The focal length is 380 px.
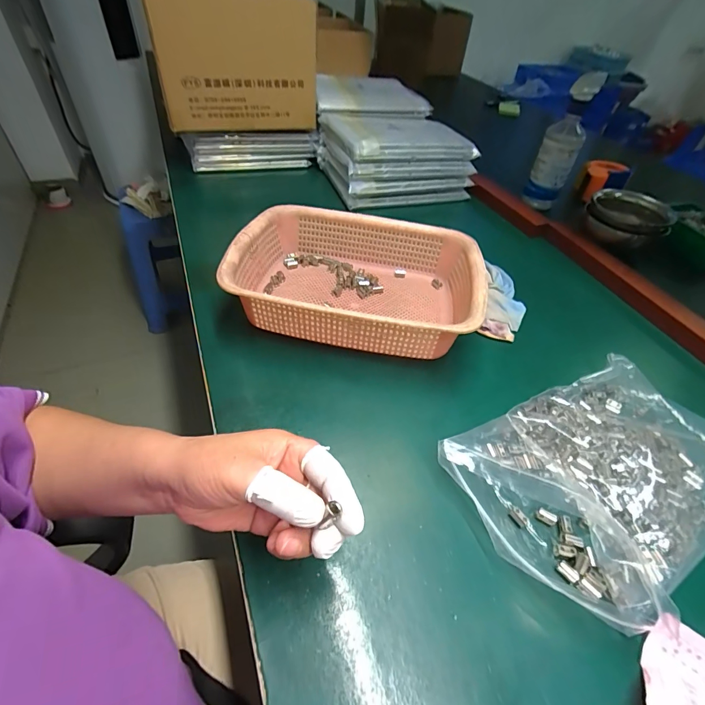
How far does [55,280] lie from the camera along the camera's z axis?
6.616 feet

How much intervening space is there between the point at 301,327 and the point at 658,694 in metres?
0.396

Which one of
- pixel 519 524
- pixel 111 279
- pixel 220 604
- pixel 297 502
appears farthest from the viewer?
pixel 111 279

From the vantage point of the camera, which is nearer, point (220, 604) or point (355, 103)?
point (220, 604)

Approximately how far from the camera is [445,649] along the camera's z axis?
0.254 m

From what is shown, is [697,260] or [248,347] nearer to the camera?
[248,347]

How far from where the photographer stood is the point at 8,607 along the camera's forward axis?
17.8 centimetres

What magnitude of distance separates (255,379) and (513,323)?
1.112 ft

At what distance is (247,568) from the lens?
27.5cm

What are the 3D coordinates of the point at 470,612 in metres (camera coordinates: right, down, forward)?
(0.085, 0.188, 0.271)

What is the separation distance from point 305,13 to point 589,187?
0.632 meters

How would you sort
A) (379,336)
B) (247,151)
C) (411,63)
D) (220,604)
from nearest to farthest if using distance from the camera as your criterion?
(379,336)
(220,604)
(247,151)
(411,63)

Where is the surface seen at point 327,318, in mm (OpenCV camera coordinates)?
(-26, -35, 394)

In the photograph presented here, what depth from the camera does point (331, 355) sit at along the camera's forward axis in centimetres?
42.8

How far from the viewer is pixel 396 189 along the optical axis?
0.699 metres

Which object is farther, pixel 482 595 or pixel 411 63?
pixel 411 63

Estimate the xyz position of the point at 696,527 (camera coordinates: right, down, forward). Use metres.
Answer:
(0.294, 0.150, 0.322)

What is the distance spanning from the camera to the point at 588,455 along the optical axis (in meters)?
0.352

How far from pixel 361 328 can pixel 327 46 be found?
2.470 feet

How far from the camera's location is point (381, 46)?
120.9 centimetres

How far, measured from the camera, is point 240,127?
2.302 feet

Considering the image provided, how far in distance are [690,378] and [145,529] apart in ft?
2.345

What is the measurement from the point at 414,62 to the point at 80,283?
1.895 metres
